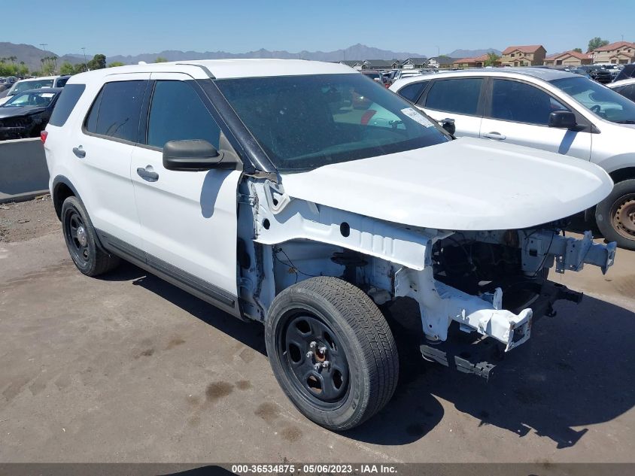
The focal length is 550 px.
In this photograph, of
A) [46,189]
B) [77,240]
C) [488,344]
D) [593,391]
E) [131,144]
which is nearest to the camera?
[488,344]

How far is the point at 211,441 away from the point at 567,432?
79.0 inches

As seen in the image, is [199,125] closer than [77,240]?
Yes

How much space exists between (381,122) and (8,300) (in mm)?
3821

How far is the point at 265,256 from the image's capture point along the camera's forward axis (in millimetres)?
3346

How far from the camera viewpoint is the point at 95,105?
477 centimetres

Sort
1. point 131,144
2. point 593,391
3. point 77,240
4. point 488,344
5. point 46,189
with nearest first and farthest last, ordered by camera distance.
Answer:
point 488,344, point 593,391, point 131,144, point 77,240, point 46,189

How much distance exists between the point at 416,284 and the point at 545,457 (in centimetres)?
116

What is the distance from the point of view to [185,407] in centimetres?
341

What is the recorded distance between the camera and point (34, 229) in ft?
24.3

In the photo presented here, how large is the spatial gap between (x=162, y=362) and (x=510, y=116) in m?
4.92

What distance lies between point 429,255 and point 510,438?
1.26m

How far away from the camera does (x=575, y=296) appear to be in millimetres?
3440

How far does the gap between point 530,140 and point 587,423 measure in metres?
3.92

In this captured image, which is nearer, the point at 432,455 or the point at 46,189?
the point at 432,455

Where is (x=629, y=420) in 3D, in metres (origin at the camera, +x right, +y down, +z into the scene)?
(1.80, 1.05, 3.16)

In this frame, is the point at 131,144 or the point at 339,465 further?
the point at 131,144

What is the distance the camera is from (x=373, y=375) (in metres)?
2.76

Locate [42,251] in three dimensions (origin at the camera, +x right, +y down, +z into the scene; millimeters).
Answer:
(-3260, 160, 6498)

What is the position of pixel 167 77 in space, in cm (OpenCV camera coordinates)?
(-107, -115, 391)

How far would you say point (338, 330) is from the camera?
9.25 feet

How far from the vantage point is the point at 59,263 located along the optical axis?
6049 millimetres

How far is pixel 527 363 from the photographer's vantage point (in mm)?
3776
